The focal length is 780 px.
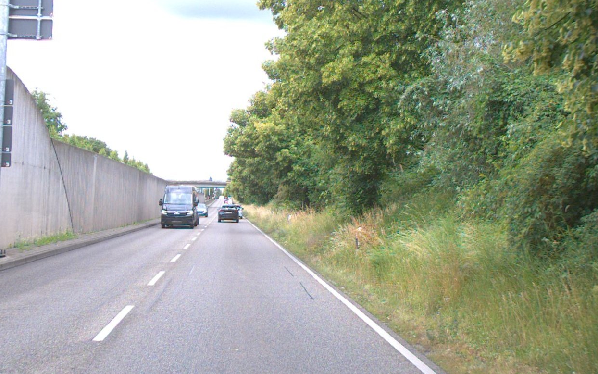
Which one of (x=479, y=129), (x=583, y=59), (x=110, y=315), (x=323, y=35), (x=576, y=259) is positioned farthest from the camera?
(x=323, y=35)

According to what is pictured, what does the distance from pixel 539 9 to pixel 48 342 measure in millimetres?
5917

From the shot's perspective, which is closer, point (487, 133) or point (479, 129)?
point (479, 129)

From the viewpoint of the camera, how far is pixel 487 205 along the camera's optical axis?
15363mm

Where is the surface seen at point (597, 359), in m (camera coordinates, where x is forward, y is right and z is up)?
(6.92, 2.59, -1.43)

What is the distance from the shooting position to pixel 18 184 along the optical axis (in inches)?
831

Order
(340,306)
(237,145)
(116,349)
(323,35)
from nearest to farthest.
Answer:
(116,349), (340,306), (323,35), (237,145)

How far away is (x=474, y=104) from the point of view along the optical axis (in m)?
16.4

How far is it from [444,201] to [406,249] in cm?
325

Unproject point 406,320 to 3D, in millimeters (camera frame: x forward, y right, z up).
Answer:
(10399, 1427, -1693)

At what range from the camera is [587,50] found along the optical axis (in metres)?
5.71

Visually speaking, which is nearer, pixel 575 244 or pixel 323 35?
pixel 575 244

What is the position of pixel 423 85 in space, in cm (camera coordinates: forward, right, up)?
(1853, 291, 227)

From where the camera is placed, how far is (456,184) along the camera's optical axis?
17699mm

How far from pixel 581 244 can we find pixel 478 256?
1940 mm

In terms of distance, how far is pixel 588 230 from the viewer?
30.9 ft

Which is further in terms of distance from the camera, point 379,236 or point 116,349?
point 379,236

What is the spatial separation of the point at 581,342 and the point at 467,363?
3.57 feet

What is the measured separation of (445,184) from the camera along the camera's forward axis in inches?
699

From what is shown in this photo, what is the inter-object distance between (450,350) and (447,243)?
4.68m

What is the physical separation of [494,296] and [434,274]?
58.0 inches

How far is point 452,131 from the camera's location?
1780 centimetres

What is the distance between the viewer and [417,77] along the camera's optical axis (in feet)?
70.3
